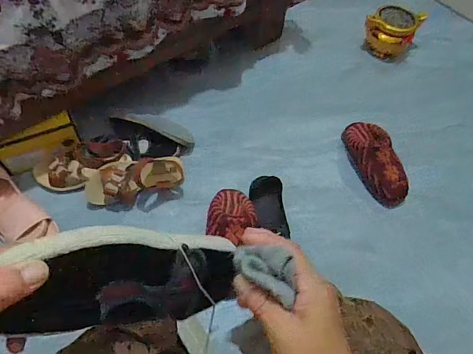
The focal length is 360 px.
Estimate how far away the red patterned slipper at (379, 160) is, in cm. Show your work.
Edges: (356, 122), (395, 207)
True span across the line of sight ≈ 24.1 cm
Span in the image = √((395 − 356)² + (207 − 122)²) = 94 px
Distance from the camera = focal length × true span ÷ span in the image = 360 × 24.1 ÷ 94 = 92.3 cm
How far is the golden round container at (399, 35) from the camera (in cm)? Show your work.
Edges: (365, 20), (425, 20)
True span across the line of sight ≈ 20.8 cm
Span in the image = 425 − 365 = 60 px
Distance from the camera = focal length × true span ÷ span in the image = 360 × 20.8 ÷ 60 = 124.8 cm
